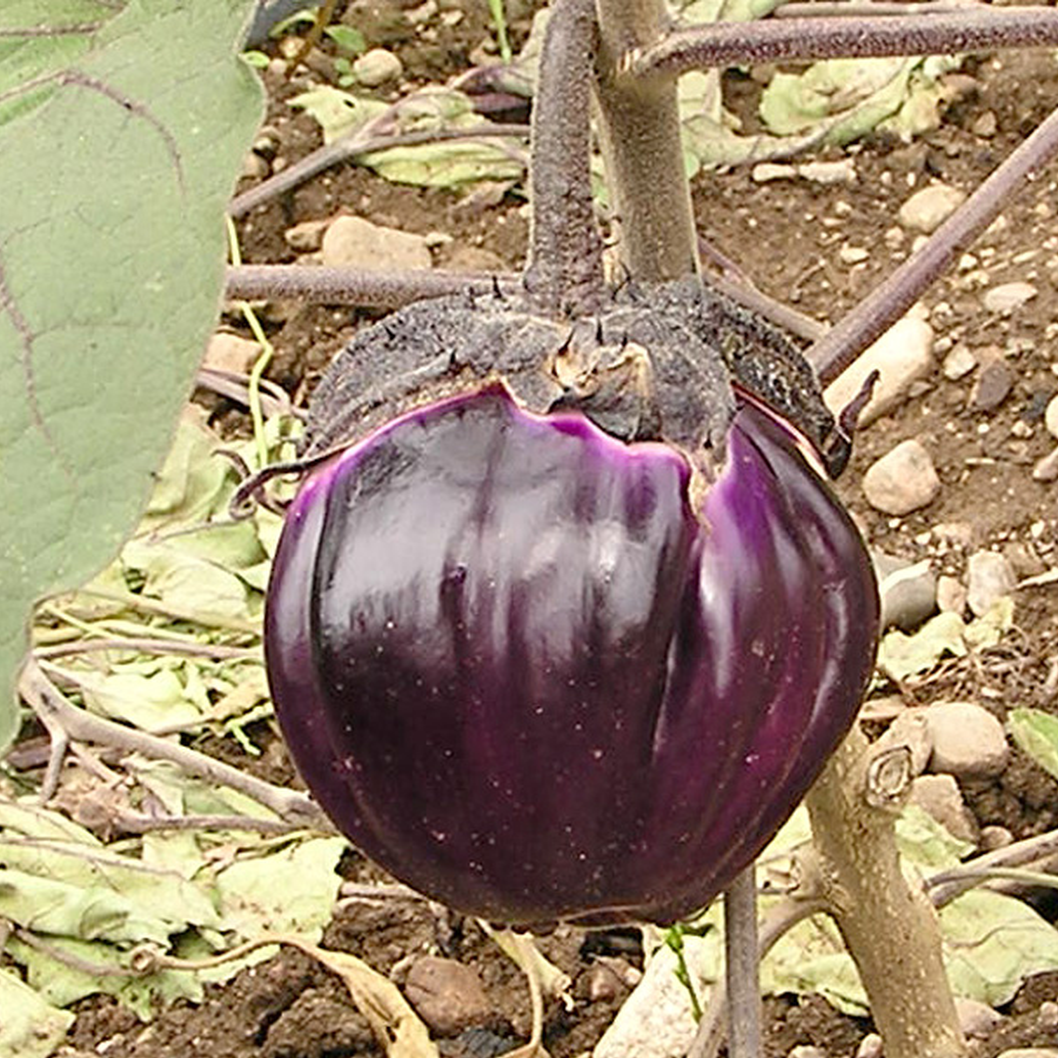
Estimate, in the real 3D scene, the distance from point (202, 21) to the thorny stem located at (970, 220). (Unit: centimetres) They're about 21.8 cm apart.
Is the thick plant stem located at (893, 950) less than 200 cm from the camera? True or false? true
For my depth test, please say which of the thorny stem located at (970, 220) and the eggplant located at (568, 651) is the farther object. The thorny stem is farther.
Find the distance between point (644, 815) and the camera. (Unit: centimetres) Approximately 68.3 cm.
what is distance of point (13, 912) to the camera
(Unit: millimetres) Roughly 1099 mm from the viewpoint.
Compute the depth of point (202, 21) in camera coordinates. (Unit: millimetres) Somewhere near 666 mm.
